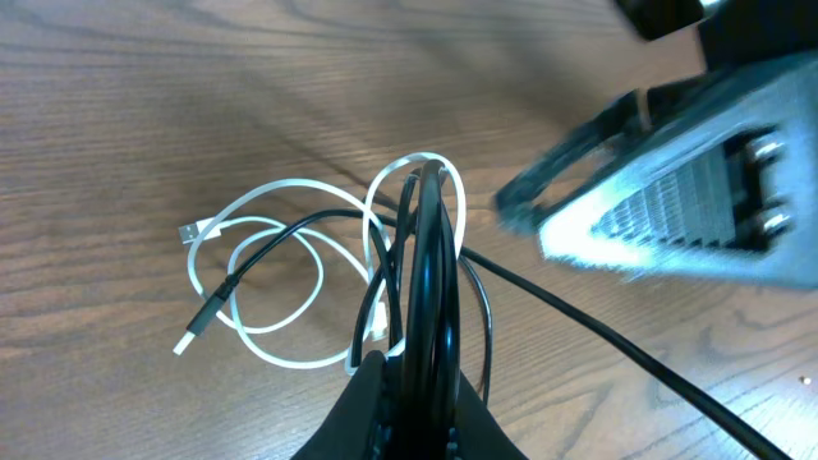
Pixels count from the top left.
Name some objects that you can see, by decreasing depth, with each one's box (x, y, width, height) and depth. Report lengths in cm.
- black cable: [459, 257, 34, 148]; 36.2 cm
- white USB cable: [174, 152, 291, 217]; 29.6 cm

